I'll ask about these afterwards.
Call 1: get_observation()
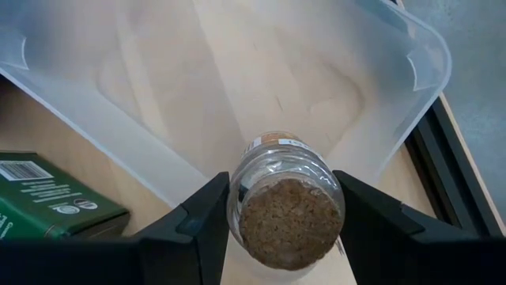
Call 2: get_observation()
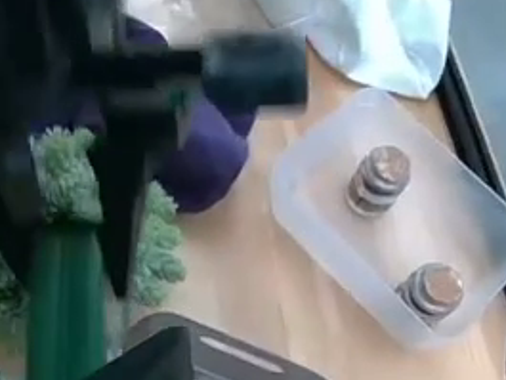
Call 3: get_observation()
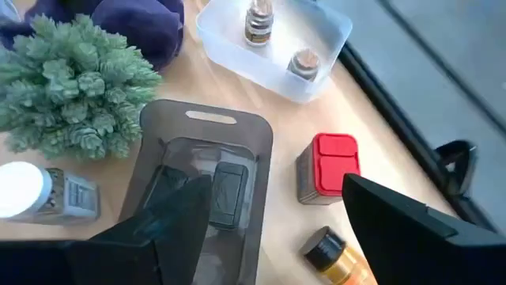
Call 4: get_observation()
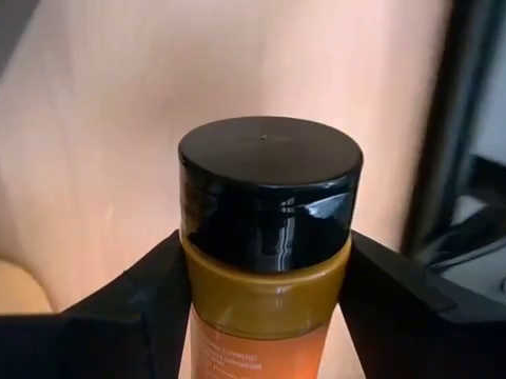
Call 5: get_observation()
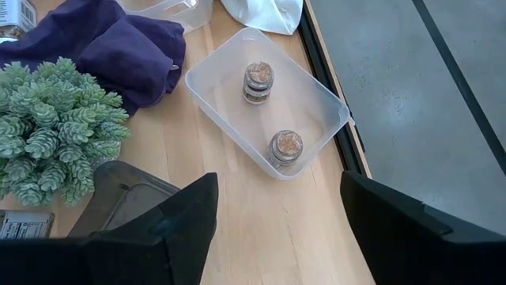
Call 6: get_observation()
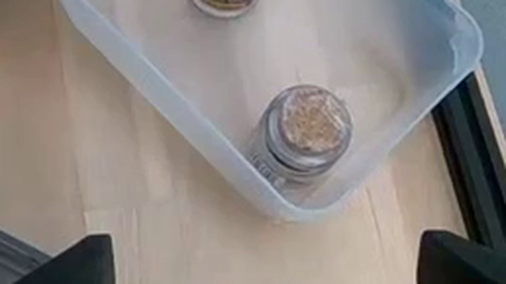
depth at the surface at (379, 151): 29.0 centimetres.
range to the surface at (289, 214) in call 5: 34.7 centimetres.
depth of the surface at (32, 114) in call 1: 18.3 centimetres.
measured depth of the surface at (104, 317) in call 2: 23.3 centimetres.
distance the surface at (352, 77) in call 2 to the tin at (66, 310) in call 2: 41.6 centimetres.
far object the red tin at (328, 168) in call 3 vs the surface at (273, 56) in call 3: The surface at (273, 56) in call 3.
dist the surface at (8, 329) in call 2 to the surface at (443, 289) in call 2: 29.1 centimetres.
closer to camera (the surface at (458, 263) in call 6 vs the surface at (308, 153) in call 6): The surface at (458, 263) in call 6.
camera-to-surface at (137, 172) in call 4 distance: 19.1 centimetres.
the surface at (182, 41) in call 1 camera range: 18.3 centimetres.
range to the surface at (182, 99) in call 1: 18.1 centimetres.
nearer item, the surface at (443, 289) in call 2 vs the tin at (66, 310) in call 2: The tin at (66, 310) in call 2.
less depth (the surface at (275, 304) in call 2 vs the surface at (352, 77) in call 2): The surface at (275, 304) in call 2.
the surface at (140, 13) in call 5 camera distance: 33.0 centimetres.
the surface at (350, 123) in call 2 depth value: 53.1 centimetres.
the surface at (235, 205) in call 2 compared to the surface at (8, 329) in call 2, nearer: The surface at (8, 329) in call 2.
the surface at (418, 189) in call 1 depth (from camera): 17.0 centimetres.
